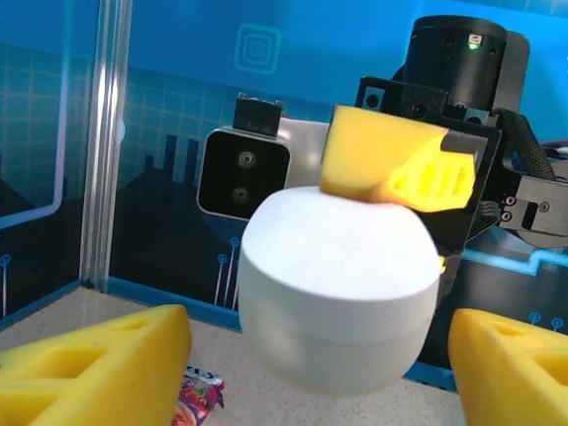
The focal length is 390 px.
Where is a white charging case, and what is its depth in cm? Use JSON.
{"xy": [338, 288], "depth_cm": 6.1}
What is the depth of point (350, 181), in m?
0.097
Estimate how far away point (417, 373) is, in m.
0.664
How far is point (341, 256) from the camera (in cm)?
6.8
